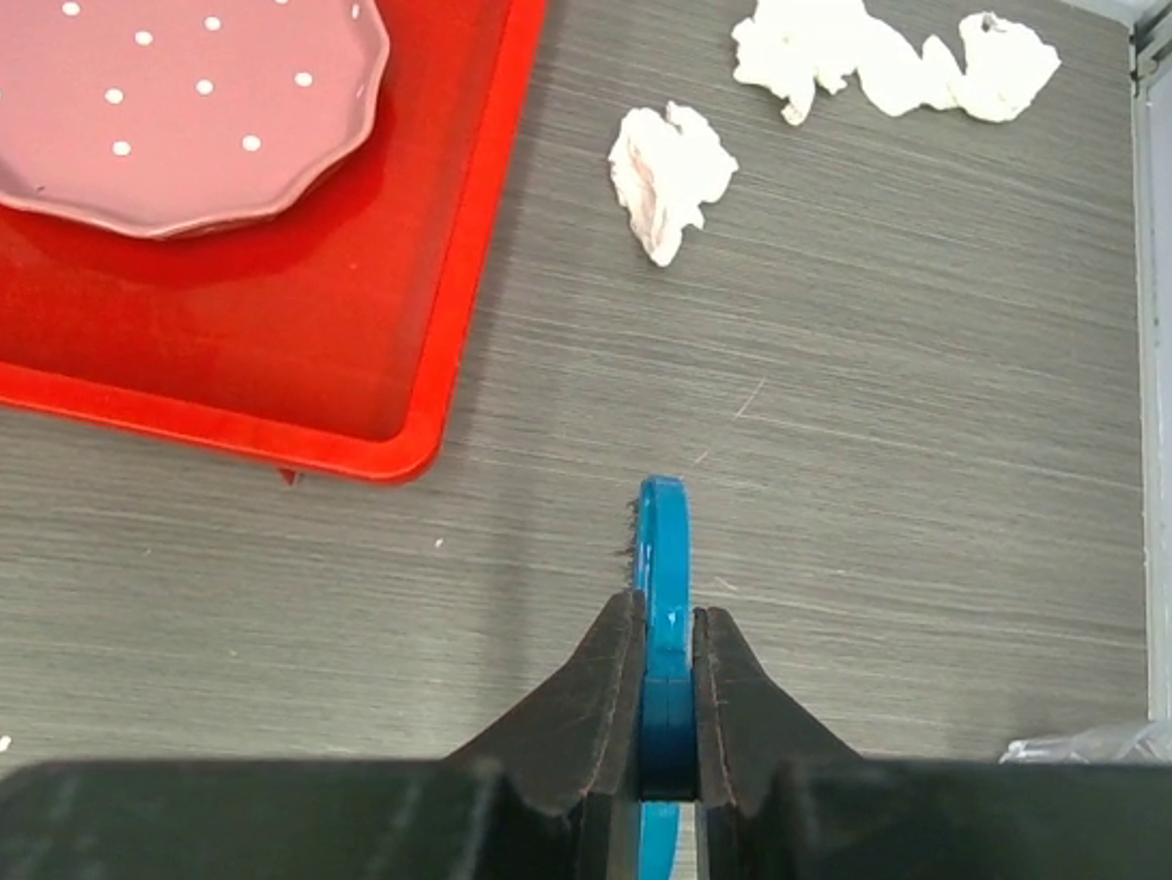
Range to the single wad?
roughly 0.416 m
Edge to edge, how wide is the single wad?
roughly 0.056 m
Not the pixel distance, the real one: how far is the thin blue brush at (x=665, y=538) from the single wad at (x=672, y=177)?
roughly 0.334 m
